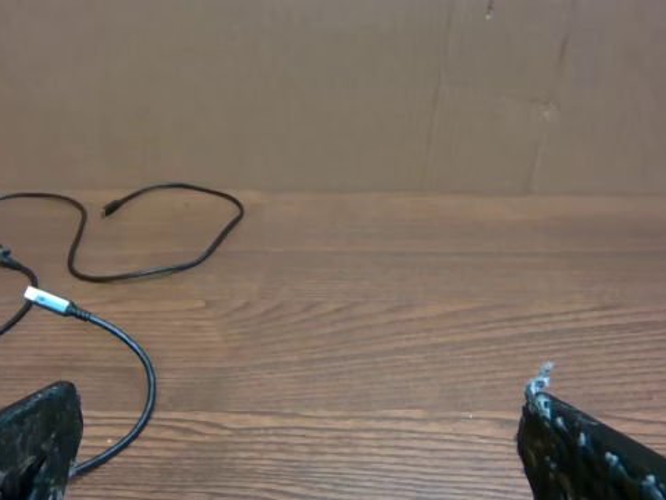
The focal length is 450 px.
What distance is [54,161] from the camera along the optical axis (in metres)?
0.588

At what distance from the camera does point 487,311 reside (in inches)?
15.94

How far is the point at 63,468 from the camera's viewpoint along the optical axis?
0.086m

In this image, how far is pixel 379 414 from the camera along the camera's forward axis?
30.1cm

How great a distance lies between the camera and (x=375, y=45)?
543mm

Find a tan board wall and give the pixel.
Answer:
[418, 84]

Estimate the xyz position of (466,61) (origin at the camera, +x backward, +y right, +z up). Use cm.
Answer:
(-55.9, 16.2, 23.0)

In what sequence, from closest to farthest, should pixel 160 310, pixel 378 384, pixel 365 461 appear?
pixel 365 461
pixel 378 384
pixel 160 310

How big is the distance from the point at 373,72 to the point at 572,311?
350mm

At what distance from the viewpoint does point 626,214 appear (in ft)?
1.945

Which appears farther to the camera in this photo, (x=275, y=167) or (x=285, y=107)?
(x=275, y=167)

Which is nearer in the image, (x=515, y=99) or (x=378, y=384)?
(x=378, y=384)

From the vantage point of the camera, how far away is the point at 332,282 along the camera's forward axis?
433mm

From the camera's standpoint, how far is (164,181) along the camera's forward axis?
60.9cm

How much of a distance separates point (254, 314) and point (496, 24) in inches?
17.41

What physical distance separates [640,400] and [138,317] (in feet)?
1.264

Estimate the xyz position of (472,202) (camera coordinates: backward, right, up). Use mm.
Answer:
(-610, 184, 64)

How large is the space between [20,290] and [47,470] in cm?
39.3
